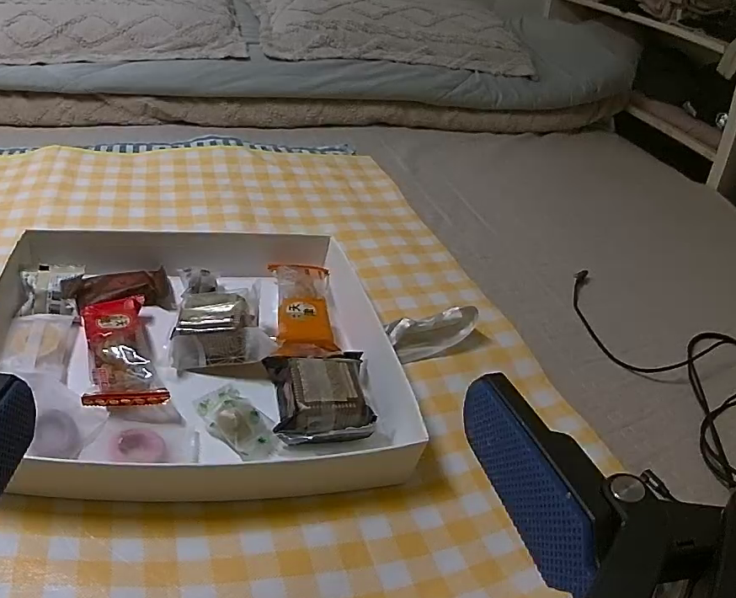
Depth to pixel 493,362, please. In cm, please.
Close to 46.5 centimeters.

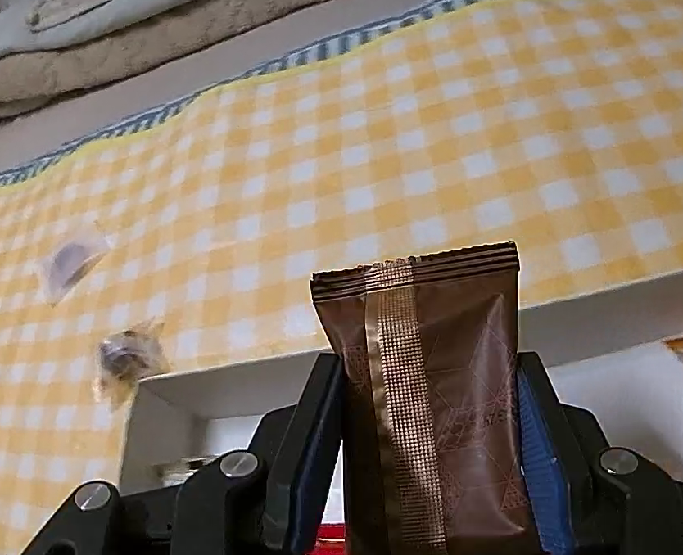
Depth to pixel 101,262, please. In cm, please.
Close to 37.5 centimeters.

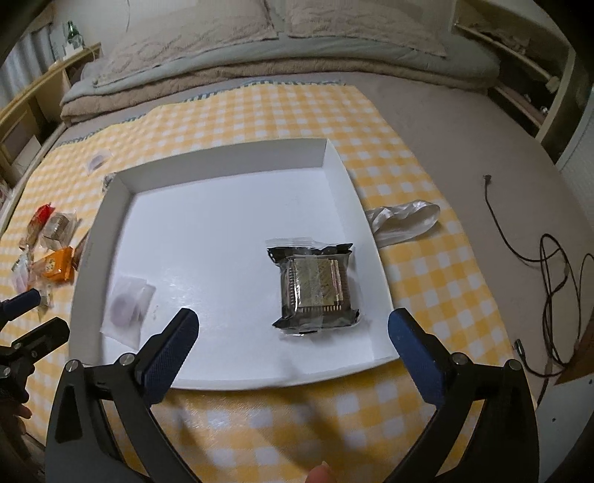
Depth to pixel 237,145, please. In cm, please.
Close to 26.7 centimeters.

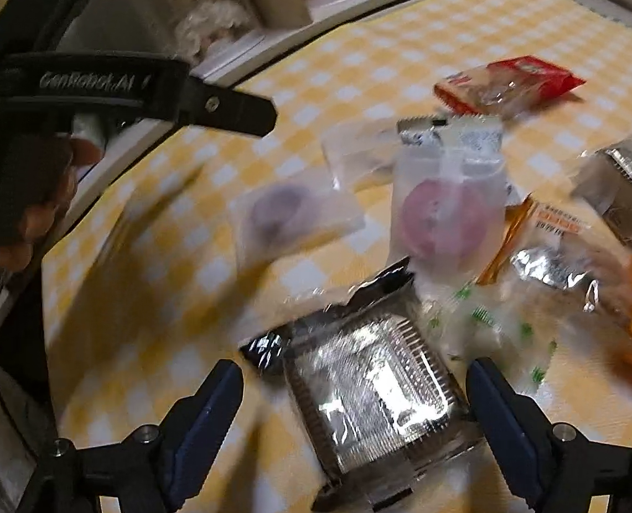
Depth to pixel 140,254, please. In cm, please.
Close to 24.0 centimeters.

